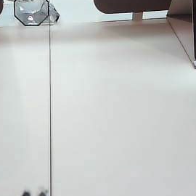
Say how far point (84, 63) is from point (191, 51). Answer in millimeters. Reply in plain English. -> Measured point to point, point (84, 63) and point (191, 51) are 194 millimeters apart.
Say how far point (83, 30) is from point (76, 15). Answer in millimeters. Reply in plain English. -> Measured point to point, point (83, 30) and point (76, 15) are 105 millimeters apart.
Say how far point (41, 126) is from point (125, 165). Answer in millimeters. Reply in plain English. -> Measured point to point, point (41, 126) and point (125, 165) are 117 millimeters apart.
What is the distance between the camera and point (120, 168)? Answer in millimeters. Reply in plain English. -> Point (120, 168) is at a depth of 350 millimeters.
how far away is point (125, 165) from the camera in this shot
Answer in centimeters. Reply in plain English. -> Seen from the camera, point (125, 165) lies at a depth of 35 centimeters.
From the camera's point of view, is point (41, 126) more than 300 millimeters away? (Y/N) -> Y.
